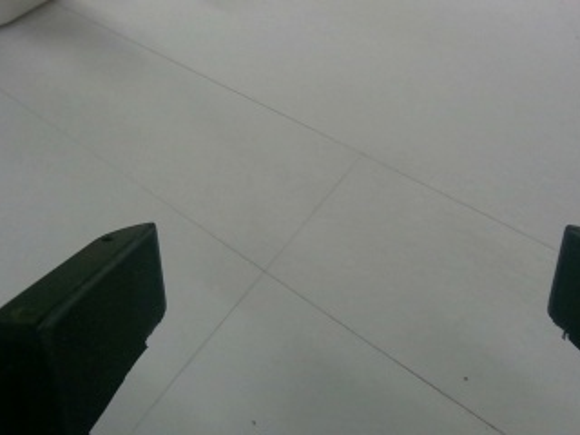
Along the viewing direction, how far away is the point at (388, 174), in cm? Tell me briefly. 22.7 cm from the camera.
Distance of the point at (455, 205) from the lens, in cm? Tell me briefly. 21.1 cm, roughly.
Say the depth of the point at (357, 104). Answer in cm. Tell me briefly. 25.9 cm from the camera.
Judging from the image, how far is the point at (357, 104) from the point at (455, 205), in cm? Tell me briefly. Just about 9.5 cm.
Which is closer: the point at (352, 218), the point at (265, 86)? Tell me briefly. The point at (352, 218) is in front.
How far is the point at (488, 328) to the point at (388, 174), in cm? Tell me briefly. ~9.8 cm
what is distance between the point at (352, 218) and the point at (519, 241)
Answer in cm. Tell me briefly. approx 8.7 cm
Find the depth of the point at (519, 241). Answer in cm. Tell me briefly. The point at (519, 241) sits about 19.5 cm away.
